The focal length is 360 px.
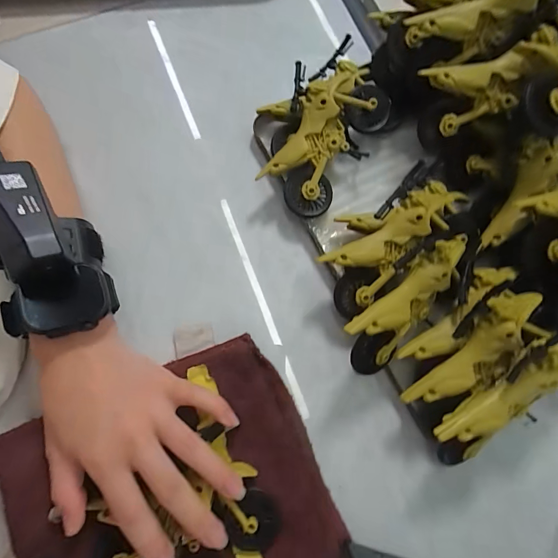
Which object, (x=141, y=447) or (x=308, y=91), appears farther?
(x=308, y=91)

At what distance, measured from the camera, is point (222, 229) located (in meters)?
0.29

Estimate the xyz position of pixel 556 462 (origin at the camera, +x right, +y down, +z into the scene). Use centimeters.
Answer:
(20.2, 13.3, 26.1)

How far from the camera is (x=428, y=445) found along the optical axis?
0.851 feet

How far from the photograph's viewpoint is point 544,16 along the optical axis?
24.3cm

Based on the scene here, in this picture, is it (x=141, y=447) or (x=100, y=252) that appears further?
(x=100, y=252)

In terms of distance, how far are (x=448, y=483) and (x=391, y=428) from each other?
0.176ft

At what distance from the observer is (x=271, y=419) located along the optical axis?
25.0 cm

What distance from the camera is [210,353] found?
26.5 cm

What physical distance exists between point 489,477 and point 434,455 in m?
0.04

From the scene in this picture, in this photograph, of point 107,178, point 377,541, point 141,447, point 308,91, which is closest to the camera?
point 141,447

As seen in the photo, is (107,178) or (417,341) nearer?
(417,341)

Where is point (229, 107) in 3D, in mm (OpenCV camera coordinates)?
(-47, -161, 333)

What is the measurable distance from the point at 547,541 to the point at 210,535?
9.08 inches

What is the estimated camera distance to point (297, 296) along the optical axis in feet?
0.94

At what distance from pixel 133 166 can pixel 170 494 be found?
0.25 metres

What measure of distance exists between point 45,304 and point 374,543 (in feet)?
0.89

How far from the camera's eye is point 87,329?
226 millimetres

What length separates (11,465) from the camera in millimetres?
239

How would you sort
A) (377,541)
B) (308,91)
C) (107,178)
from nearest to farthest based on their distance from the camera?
(377,541) → (308,91) → (107,178)

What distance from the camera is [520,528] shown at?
0.25 meters

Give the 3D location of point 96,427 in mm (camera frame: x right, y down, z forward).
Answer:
(-111, 91, 216)

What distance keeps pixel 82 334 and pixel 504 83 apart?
33.9 cm
